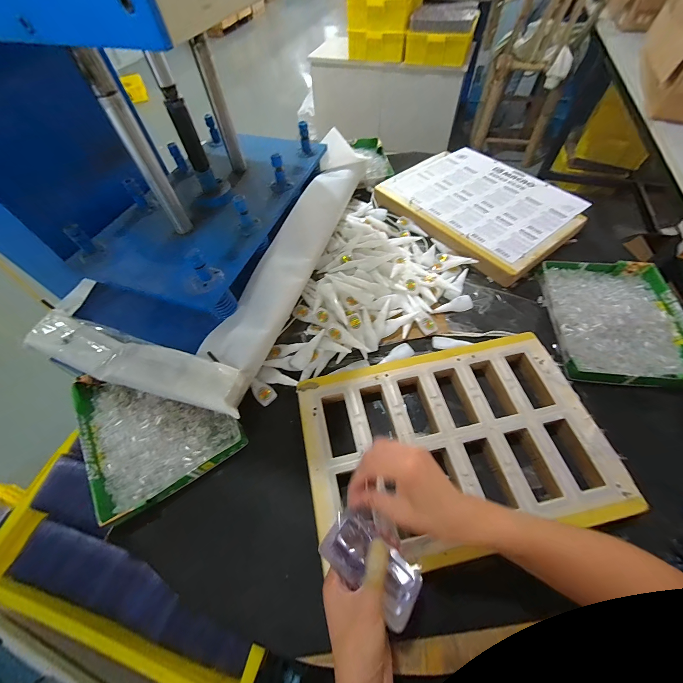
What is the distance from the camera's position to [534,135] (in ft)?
6.932

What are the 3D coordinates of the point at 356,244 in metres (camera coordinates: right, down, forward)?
(0.031, -0.208, 0.637)

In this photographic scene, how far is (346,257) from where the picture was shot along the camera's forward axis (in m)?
0.623

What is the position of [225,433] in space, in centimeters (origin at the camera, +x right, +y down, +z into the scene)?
(-18.5, 14.6, 46.9)

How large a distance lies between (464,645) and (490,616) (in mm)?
45

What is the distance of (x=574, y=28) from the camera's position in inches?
66.19

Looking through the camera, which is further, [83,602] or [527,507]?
[83,602]

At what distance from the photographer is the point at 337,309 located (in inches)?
21.54

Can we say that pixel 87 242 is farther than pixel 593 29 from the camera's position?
No

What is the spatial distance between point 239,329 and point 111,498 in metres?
0.300

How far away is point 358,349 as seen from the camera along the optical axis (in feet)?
1.752

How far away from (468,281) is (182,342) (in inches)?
21.94

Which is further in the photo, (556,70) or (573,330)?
(556,70)

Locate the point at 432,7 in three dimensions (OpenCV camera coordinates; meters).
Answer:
(0.513, -1.892, 1.671)

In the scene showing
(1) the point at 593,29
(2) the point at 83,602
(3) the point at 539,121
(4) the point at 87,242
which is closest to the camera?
(4) the point at 87,242

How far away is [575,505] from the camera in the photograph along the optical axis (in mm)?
379

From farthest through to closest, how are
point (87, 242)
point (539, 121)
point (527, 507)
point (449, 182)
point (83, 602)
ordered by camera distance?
point (539, 121)
point (449, 182)
point (83, 602)
point (87, 242)
point (527, 507)

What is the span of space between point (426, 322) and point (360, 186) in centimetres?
48.7

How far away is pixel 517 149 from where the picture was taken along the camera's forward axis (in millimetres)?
2202

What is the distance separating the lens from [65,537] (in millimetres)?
611

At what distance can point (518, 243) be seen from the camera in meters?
0.627

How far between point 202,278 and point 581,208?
817 millimetres

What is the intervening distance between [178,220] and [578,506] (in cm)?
72.2
